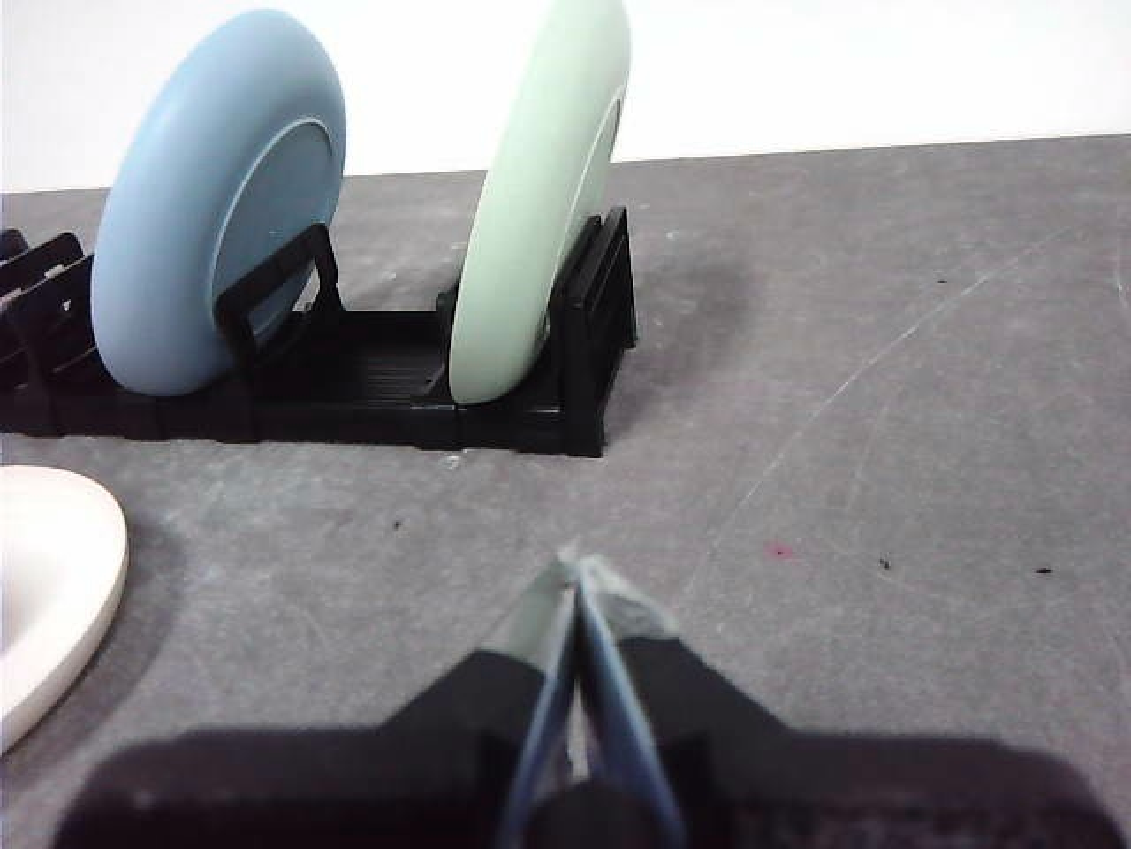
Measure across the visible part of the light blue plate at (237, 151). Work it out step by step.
True span ≈ 18.0 cm
Edges: (104, 361), (320, 47)
Span in the image = √((320 - 104)² + (361 - 47)²) = 381 px
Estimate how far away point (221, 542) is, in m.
0.345
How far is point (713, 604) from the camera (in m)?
0.287
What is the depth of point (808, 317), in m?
0.460
